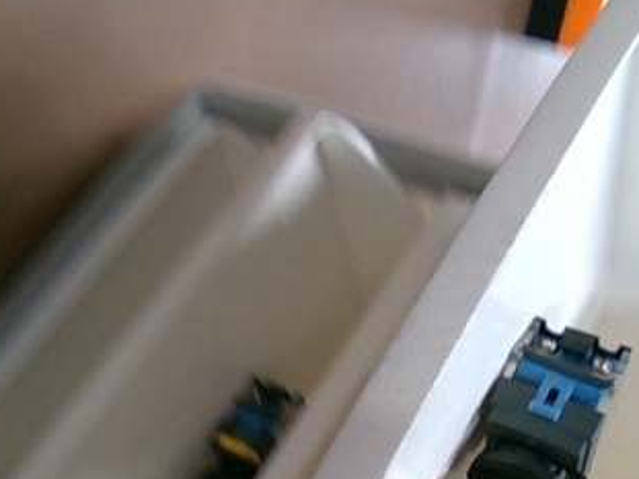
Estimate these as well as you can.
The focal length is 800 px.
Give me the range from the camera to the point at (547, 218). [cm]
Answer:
Somewhere near 23.5 centimeters.
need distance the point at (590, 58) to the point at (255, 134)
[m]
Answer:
Roughly 0.205 meters.
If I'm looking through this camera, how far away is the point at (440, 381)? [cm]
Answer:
Approximately 15.1 centimeters.
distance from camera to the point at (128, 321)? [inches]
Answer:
12.9 inches, roughly.
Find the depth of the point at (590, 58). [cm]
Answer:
Roughly 19.2 centimeters from the viewpoint.
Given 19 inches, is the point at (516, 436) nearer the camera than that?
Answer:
Yep.
